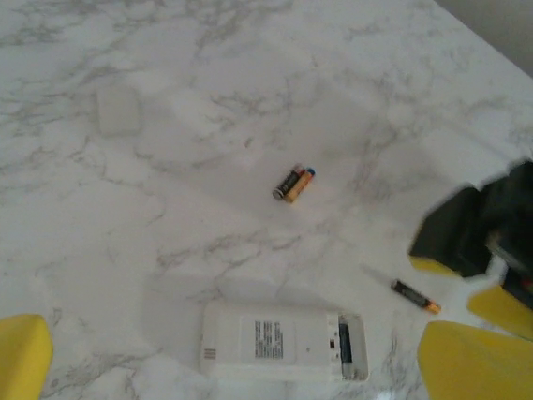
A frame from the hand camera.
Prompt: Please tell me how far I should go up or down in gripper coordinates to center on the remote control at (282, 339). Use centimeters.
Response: down: 13.2

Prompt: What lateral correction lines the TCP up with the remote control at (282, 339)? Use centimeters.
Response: right: 3.3

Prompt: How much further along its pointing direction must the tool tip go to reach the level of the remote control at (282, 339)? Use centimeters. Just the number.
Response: 12.2

